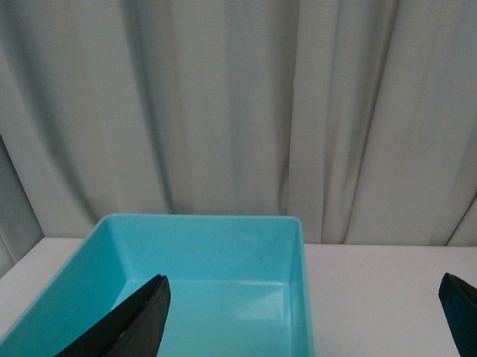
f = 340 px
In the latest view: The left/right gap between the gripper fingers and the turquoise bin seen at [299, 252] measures 25 mm right.
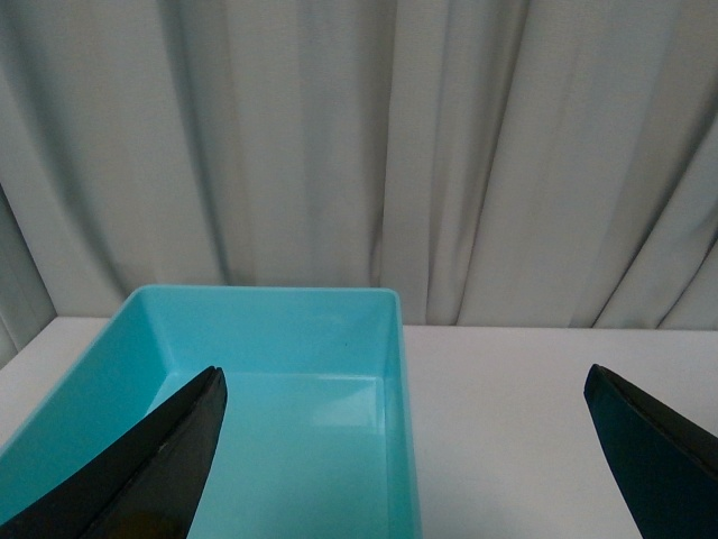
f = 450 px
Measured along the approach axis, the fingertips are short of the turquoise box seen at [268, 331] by 273 mm.
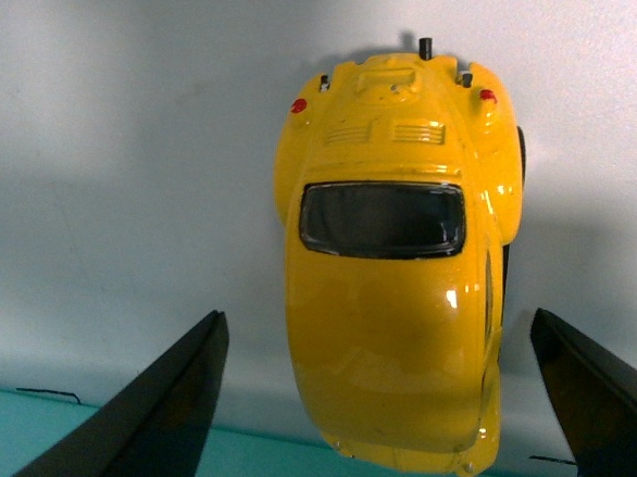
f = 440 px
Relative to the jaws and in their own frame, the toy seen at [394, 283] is 0 mm right, 28 mm up and 25 mm back.
